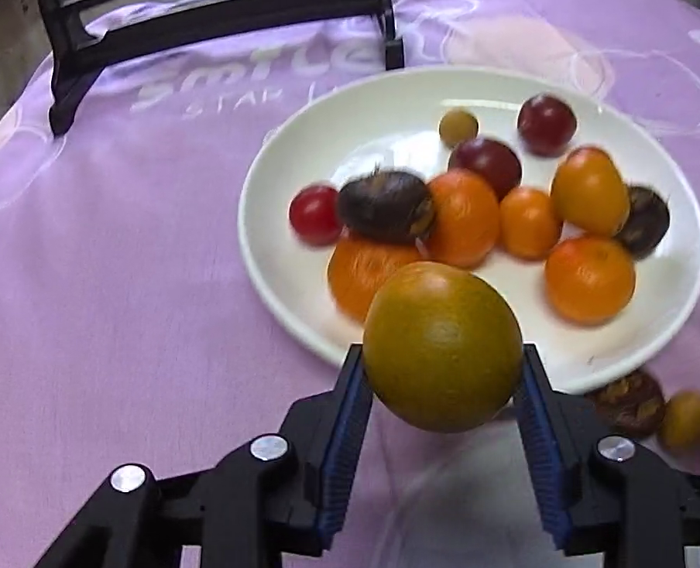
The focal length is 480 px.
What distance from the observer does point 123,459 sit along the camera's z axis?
200 mm

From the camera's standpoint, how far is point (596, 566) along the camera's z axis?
148 millimetres

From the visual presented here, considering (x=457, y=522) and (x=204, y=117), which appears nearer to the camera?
(x=457, y=522)

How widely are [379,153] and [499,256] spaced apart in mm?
109

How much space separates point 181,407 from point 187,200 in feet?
0.47

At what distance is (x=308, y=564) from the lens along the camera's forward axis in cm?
16.8

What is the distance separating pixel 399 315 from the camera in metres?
0.10

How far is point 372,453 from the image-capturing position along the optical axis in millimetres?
194

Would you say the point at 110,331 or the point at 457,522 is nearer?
the point at 457,522

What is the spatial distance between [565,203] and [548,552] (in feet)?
0.51

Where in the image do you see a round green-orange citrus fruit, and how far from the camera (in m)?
[443, 349], 0.097 m

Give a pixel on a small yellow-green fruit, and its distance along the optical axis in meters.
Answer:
(686, 415), 0.157 meters

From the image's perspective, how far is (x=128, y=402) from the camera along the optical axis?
0.22 m

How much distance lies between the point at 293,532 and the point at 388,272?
0.468ft

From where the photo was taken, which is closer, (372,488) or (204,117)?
(372,488)

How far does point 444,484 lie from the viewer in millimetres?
182

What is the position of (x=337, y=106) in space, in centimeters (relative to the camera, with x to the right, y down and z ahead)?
(-1.1, -11.7, 30.3)

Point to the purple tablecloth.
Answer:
[60, 313]

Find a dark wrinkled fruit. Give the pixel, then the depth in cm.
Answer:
(624, 405), 16.7 cm

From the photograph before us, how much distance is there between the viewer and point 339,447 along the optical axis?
0.09 metres

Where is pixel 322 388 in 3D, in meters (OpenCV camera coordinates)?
(-0.013, 0.047, 0.214)
